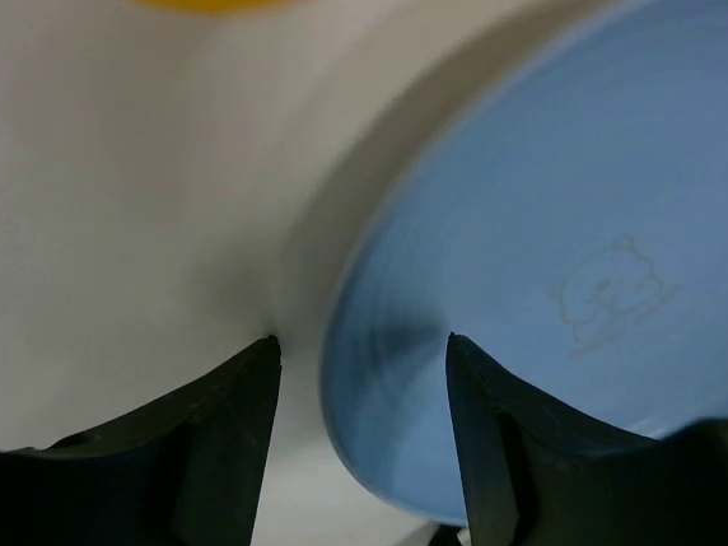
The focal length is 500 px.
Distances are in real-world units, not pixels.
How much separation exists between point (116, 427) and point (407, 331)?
0.087 m

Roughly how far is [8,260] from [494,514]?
0.395 feet

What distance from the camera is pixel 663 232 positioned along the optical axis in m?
0.148

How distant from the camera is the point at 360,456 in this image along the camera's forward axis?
0.565 ft

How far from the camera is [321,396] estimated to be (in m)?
0.158

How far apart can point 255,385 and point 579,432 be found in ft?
0.253

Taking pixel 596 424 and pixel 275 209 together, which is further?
pixel 275 209

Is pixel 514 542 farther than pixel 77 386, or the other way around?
pixel 77 386

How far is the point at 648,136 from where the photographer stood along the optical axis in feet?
0.413

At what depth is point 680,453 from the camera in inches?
1.44

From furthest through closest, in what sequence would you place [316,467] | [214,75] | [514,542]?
1. [316,467]
2. [214,75]
3. [514,542]

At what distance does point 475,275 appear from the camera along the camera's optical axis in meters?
0.143

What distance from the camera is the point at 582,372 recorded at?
0.595 feet

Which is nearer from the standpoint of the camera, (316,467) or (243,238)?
(243,238)

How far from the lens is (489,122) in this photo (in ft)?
0.378

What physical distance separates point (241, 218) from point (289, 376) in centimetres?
5.8

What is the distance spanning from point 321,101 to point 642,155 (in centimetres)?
8.5

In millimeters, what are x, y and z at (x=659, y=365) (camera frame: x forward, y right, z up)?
(187, 115, -36)

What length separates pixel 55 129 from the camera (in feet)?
0.343

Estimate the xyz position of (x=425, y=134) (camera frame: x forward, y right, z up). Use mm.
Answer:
(119, 15, 33)

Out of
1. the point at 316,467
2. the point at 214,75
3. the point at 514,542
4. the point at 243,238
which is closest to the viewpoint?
the point at 514,542

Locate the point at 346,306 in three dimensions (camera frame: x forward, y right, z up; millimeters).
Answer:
(140, -5, -9)

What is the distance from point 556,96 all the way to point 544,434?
0.263 feet
